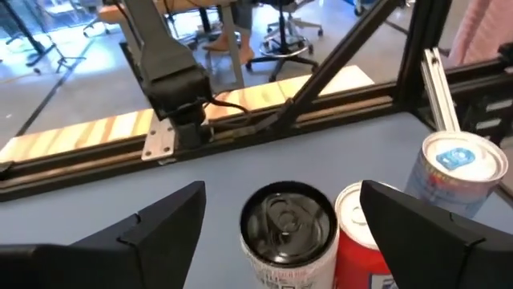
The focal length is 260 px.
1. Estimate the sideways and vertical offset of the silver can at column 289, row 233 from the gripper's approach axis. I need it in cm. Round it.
right 1 and down 3
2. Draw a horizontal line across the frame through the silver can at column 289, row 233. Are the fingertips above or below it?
above
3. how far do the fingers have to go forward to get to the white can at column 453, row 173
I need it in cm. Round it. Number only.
6
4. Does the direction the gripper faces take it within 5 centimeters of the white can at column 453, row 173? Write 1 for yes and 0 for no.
0
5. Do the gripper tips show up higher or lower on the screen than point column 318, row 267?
higher
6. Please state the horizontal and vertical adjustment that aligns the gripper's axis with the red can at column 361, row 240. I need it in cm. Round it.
right 5 and down 5
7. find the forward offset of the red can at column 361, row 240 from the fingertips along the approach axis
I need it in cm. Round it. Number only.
3
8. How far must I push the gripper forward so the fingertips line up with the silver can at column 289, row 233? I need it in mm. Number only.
17
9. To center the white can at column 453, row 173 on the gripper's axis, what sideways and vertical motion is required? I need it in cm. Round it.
right 12 and down 2
